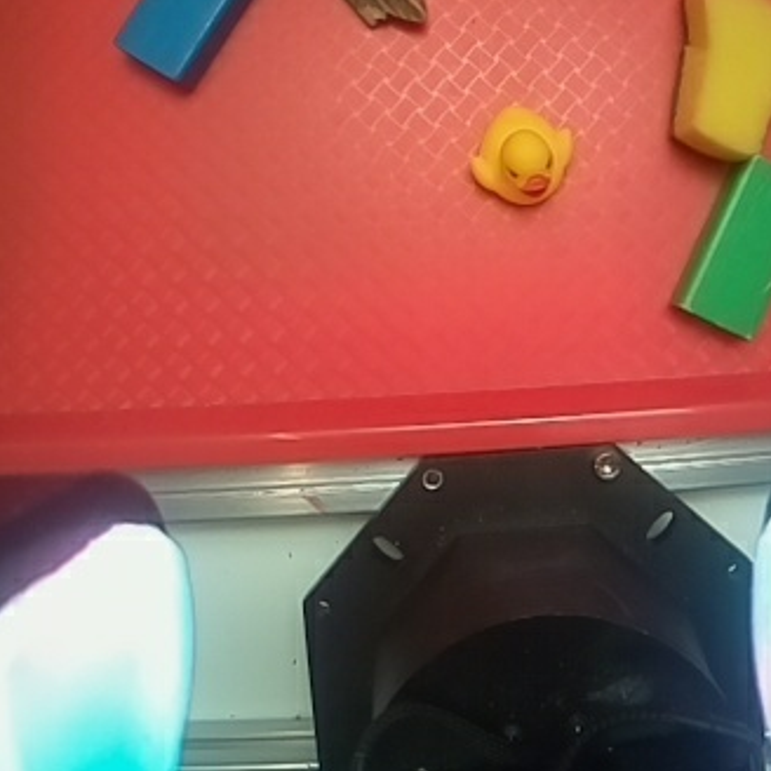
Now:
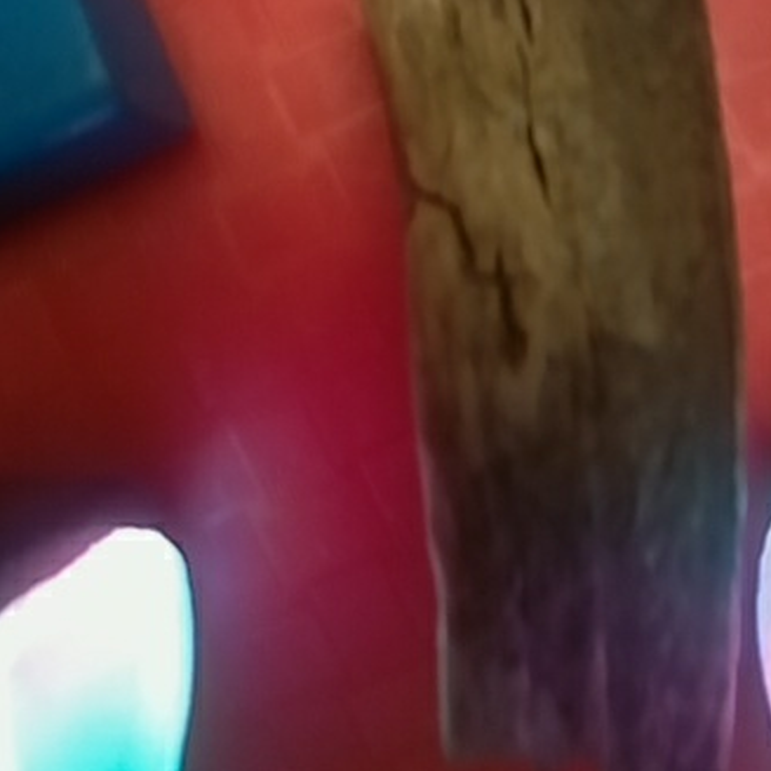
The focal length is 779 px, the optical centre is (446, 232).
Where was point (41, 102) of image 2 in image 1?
out of view
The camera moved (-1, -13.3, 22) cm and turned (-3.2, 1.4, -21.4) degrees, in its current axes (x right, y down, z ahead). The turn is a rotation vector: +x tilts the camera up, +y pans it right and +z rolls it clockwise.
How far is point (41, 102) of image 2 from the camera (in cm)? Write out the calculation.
In image 1: out of view, so can't triangulate
Depth ≈ 4.9 cm
